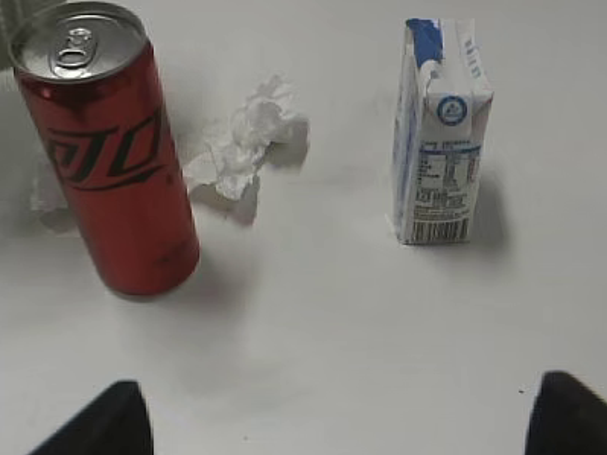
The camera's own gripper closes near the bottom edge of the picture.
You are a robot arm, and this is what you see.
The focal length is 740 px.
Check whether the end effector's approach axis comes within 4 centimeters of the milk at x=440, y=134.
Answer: No
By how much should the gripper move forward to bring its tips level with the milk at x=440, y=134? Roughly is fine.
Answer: 25 centimeters from the fingertips.
